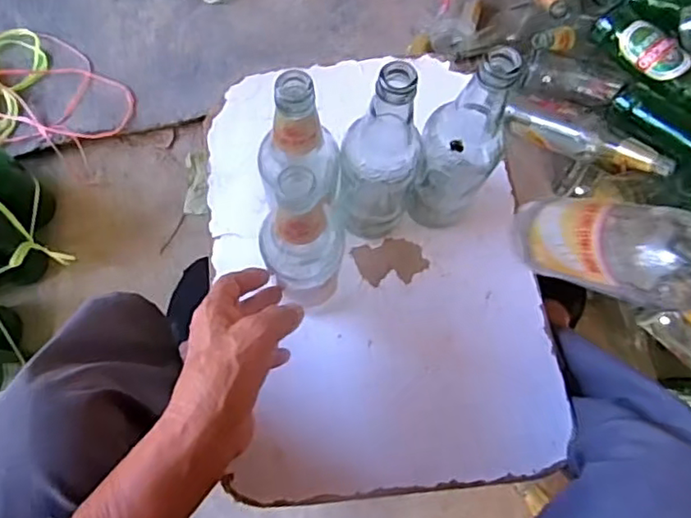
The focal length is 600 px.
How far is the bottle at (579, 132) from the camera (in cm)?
87.9
